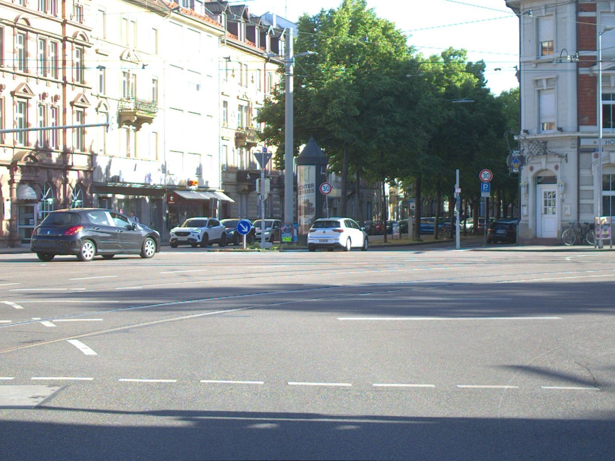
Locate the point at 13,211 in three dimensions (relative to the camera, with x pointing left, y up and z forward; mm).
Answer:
(14982, 955, 66923)

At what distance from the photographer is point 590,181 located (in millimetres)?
57660

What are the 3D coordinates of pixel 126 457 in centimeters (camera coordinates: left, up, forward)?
(107, -134, 781)

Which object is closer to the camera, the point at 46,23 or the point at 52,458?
the point at 52,458

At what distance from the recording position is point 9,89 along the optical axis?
66120 mm

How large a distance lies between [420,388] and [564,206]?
1944 inches

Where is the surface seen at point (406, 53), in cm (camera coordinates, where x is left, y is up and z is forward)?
(-522, 923, 6941)

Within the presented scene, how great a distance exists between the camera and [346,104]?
66106 millimetres

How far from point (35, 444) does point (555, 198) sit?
52990 mm

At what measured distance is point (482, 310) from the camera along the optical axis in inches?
732

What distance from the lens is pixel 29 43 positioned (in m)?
68.3

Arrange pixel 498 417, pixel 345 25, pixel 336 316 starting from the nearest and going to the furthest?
1. pixel 498 417
2. pixel 336 316
3. pixel 345 25

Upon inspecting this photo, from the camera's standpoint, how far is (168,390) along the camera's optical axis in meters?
10.4

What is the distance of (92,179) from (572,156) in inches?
1152

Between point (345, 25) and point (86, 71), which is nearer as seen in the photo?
point (345, 25)

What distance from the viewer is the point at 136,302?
64.1ft

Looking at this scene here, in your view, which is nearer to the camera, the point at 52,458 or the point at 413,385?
the point at 52,458

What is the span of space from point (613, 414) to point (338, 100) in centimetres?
5863

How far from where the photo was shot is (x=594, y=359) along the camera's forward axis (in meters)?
13.0

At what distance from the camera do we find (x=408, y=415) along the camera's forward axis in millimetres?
9422

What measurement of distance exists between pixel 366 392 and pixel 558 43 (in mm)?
55951

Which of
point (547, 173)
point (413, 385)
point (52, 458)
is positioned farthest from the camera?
point (547, 173)

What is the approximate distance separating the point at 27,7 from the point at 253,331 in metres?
55.7
